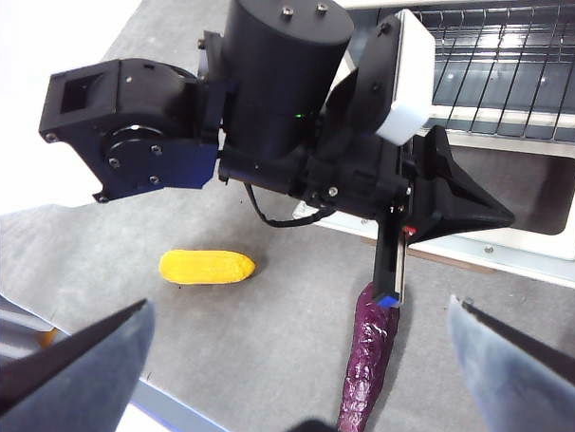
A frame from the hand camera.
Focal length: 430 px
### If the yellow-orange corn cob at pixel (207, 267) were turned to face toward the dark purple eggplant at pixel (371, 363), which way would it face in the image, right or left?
right

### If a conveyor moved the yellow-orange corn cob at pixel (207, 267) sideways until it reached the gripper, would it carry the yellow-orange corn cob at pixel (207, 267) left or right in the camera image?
right

